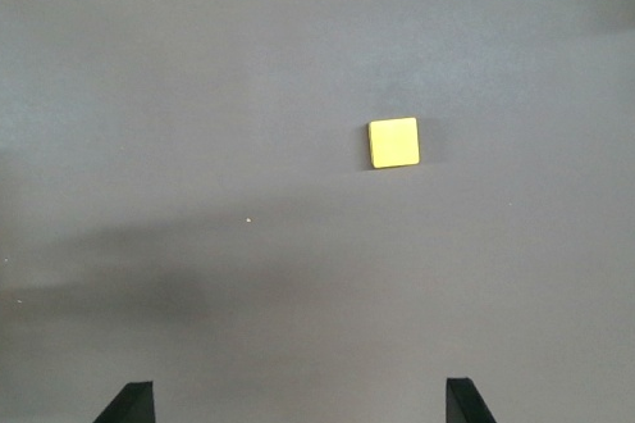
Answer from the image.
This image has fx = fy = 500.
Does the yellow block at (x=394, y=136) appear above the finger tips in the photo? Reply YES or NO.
YES.
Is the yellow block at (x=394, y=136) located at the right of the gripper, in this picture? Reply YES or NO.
YES
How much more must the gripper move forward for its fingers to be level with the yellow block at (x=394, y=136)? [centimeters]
The yellow block at (x=394, y=136) is 37.7 centimeters ahead.
